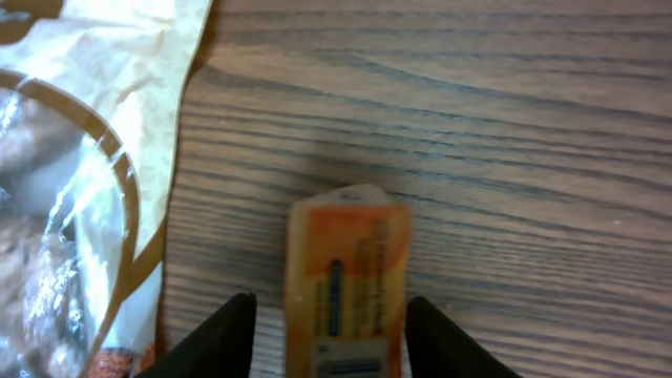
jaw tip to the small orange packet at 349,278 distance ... 2.4 cm
